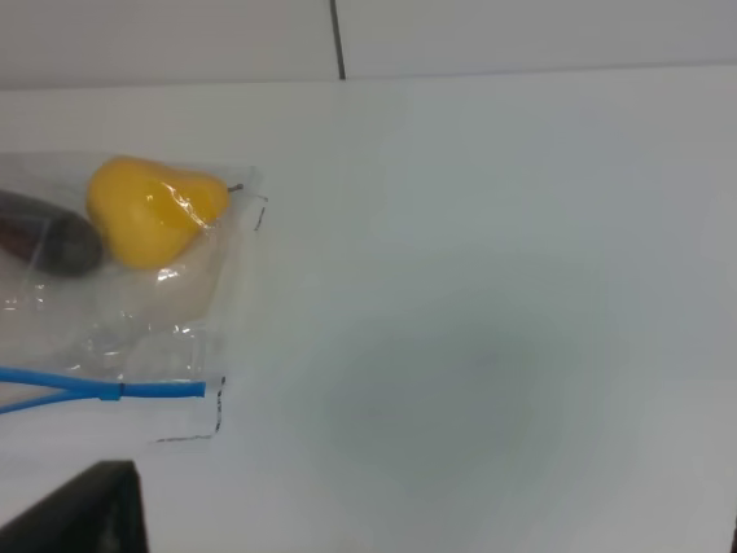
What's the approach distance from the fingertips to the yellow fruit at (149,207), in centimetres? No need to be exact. 38 centimetres forward.
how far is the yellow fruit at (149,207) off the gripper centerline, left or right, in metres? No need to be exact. Something like 0.17 metres to the left.
